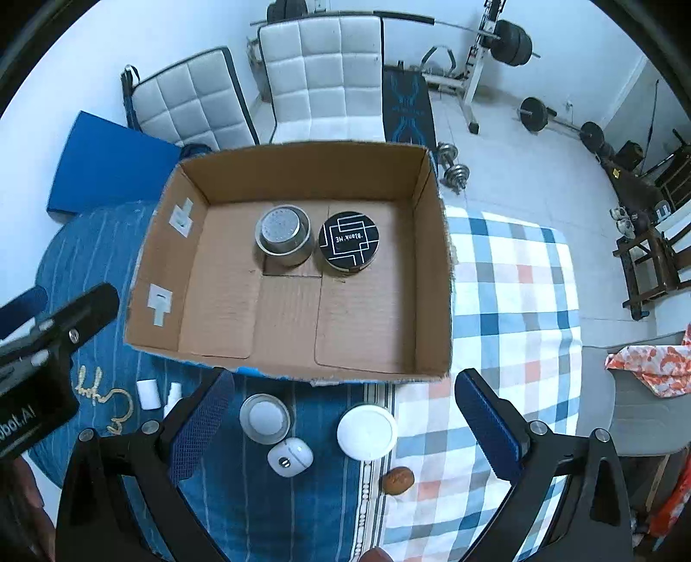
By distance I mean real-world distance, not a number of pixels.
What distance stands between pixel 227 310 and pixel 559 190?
75.72 inches

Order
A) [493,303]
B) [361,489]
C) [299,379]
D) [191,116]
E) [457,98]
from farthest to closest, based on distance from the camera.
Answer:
[457,98] → [191,116] → [493,303] → [361,489] → [299,379]

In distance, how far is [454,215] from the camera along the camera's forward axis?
35.4 cm

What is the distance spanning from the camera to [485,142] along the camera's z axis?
4.263 feet

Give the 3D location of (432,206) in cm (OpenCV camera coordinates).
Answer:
(9.5, -9.2, 26.4)

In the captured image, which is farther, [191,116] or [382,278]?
[191,116]

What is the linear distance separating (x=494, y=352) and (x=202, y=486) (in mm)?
441

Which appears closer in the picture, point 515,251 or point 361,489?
point 361,489

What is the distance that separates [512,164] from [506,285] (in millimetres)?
1457

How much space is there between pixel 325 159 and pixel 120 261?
39.7 cm

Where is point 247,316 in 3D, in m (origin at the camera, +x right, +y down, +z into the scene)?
(-0.123, 0.029, 0.324)

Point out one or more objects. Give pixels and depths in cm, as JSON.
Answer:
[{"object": "small jar", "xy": [266, 418], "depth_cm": 27.5}, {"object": "black tin", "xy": [349, 240], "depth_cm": 31.2}, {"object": "white earbud case", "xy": [290, 456], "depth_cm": 26.4}, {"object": "box", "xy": [298, 268], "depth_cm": 34.0}, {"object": "white lid", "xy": [367, 431], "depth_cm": 25.6}, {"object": "steel cup", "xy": [283, 236], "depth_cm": 29.2}]

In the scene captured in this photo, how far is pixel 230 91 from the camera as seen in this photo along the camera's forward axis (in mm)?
567

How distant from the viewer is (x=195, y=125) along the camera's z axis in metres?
0.650

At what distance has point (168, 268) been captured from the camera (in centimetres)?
29.5

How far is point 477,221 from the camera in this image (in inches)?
13.80

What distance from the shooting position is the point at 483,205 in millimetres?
1160

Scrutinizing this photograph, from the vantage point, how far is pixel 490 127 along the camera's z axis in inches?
52.91
